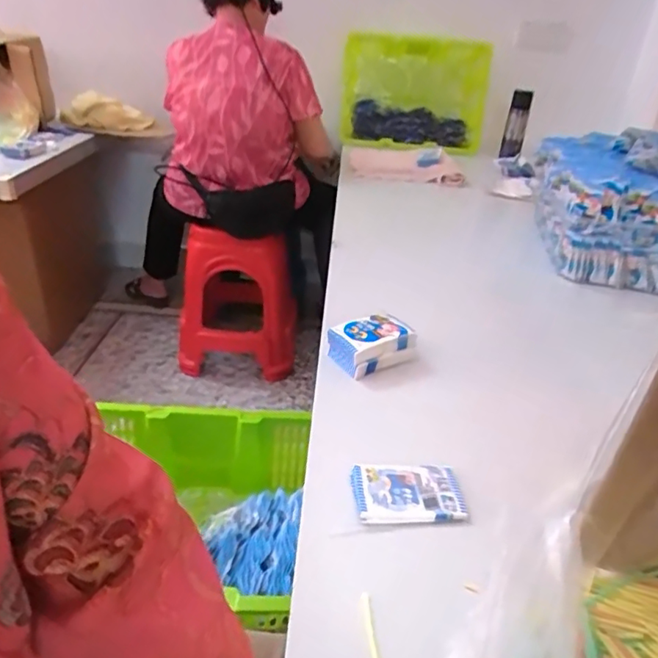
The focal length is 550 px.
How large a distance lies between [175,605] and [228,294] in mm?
1899

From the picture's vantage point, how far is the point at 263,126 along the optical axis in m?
1.38

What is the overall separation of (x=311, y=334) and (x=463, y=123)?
2.676 feet

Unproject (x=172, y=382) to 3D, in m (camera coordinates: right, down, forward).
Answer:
(-0.505, 0.172, 1.793)

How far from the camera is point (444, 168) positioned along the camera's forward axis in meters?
1.50

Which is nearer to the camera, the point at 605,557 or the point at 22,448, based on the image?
the point at 22,448

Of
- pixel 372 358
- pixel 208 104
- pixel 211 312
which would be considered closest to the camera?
pixel 372 358

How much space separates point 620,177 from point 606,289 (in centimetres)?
20.3

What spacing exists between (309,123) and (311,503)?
1116 millimetres

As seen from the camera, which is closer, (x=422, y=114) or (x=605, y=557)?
(x=605, y=557)

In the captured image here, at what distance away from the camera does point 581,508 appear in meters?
0.42

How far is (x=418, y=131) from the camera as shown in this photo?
171.5 cm

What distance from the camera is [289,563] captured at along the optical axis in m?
0.77

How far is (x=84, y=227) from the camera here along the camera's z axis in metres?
2.21

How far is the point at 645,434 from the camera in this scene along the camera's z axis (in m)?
0.41

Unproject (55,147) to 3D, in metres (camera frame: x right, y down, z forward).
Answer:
(-0.797, -0.529, 1.614)

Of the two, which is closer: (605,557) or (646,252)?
(605,557)

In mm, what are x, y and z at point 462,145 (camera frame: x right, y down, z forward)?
(421, -582, 1752)

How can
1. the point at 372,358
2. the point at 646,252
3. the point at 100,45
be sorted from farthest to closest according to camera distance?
the point at 100,45, the point at 646,252, the point at 372,358

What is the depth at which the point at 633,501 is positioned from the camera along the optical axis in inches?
16.92

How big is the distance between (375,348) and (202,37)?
108.6 centimetres

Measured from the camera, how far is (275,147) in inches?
54.82

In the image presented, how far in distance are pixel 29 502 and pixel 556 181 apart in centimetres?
101.1
